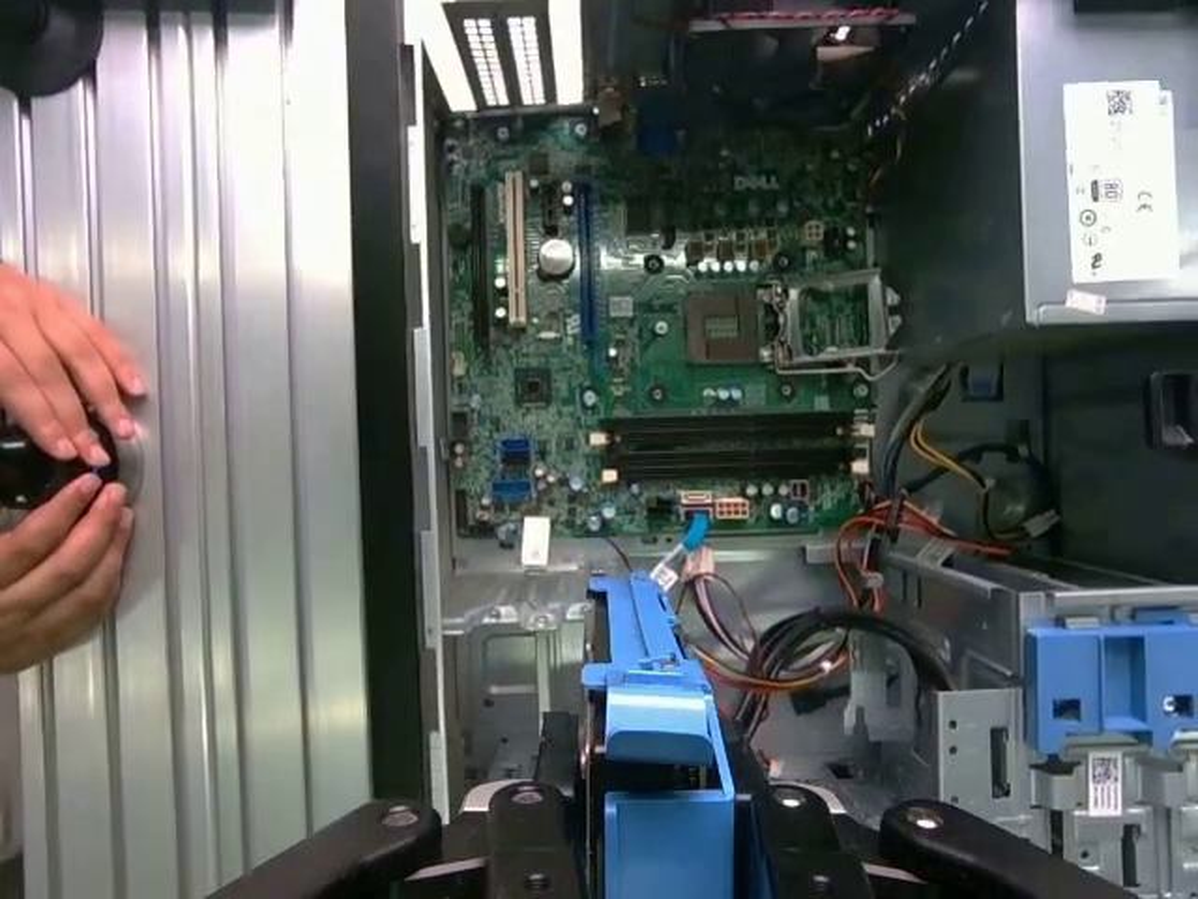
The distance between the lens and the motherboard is 43 centimeters.
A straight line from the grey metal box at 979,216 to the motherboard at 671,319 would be 17 centimeters long.
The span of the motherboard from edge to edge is 25 centimeters.
